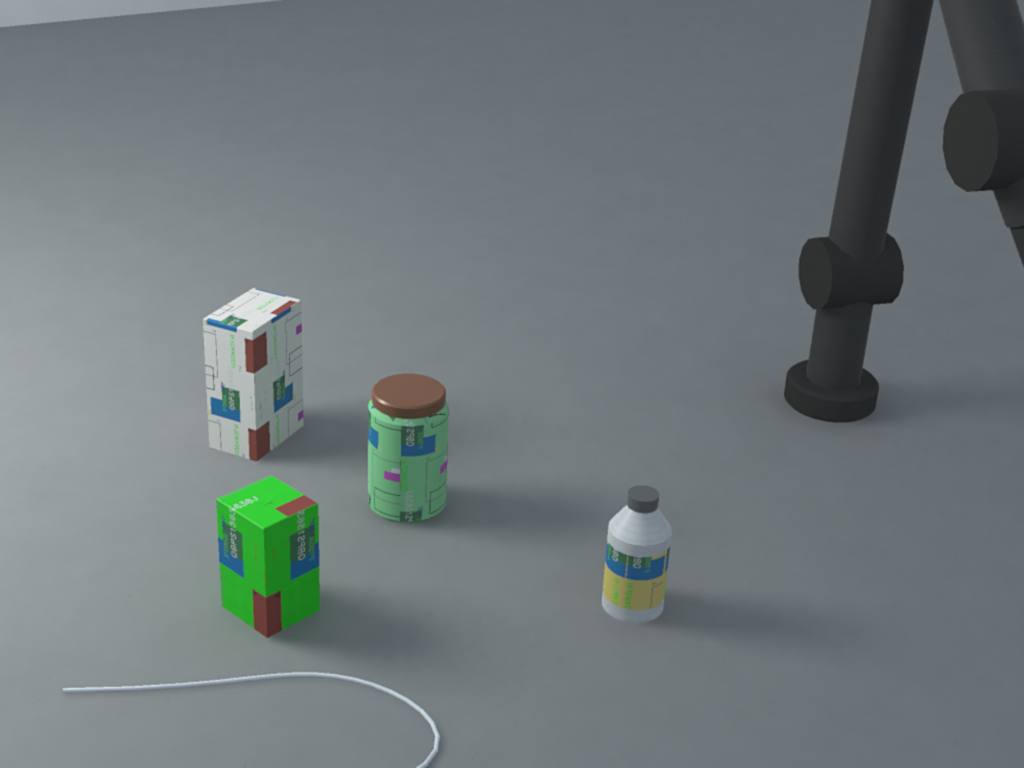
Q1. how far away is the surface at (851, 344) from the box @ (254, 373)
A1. 0.72 m

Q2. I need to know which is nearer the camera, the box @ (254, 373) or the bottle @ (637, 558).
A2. The bottle

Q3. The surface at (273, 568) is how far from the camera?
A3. 1.41 m

